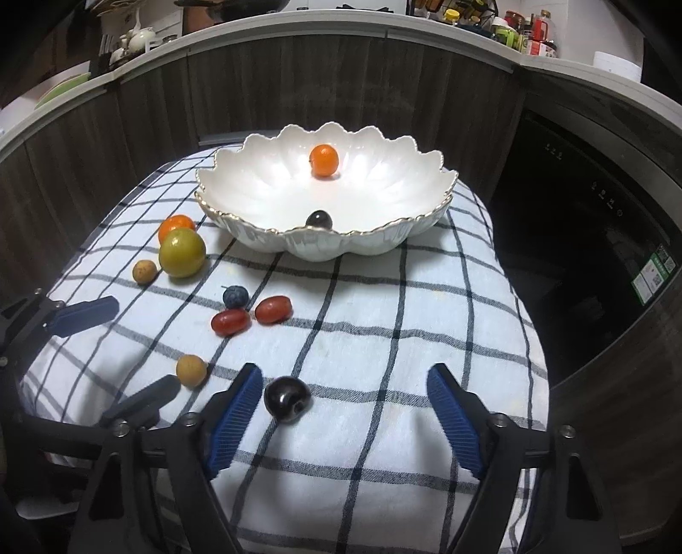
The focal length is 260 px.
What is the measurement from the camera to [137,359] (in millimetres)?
161

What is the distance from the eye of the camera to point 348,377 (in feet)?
0.56

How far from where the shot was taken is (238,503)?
108mm

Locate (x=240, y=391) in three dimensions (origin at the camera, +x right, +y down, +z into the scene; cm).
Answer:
(-4.1, 3.8, 9.2)

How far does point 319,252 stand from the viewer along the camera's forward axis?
0.630ft

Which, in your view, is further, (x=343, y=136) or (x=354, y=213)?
(x=343, y=136)

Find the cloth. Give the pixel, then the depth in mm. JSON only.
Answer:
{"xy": [383, 324], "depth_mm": 201}

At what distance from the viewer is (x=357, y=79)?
531 millimetres

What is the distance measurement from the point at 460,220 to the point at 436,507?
1.004 ft

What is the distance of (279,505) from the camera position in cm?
11.2

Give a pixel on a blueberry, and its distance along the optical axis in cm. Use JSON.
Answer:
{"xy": [235, 296], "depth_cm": 19.8}

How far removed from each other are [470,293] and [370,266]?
0.10m

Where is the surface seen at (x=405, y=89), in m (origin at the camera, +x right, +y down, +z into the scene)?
(0.164, -0.549, 0.536)

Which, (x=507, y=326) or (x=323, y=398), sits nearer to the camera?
(x=323, y=398)

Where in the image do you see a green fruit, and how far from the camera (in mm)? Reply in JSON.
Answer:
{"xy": [182, 252], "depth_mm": 198}

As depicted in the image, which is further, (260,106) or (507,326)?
(260,106)

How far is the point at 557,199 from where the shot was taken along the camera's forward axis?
1.300ft

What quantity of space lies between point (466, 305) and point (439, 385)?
13.8 centimetres

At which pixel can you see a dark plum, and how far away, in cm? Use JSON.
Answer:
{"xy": [286, 399], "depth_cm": 13.9}

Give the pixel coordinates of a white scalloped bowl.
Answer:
[429,212]

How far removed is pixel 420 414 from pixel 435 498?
0.191 ft

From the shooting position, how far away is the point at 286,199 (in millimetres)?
306
